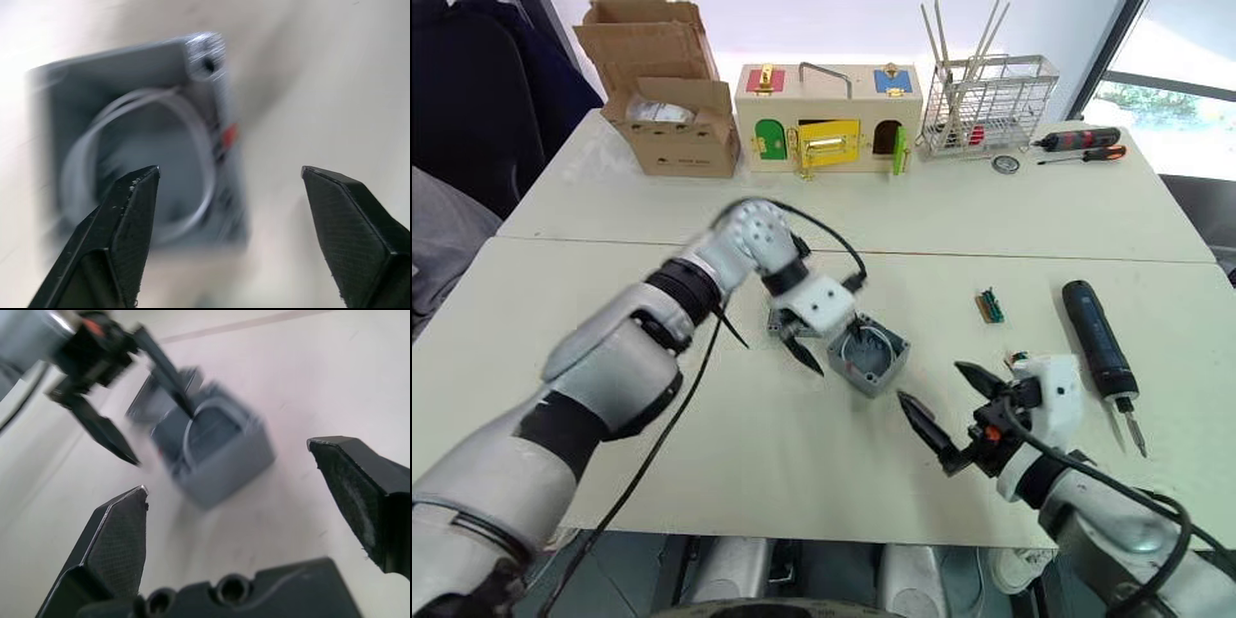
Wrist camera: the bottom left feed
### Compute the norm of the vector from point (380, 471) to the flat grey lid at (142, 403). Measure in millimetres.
241 mm.

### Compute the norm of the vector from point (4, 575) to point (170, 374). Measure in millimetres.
237 mm.

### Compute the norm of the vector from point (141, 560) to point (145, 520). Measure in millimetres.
20 mm.

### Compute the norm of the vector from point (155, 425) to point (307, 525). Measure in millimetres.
124 mm.

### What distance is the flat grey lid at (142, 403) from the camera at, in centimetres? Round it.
27 cm.

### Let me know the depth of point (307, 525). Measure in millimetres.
153 mm.

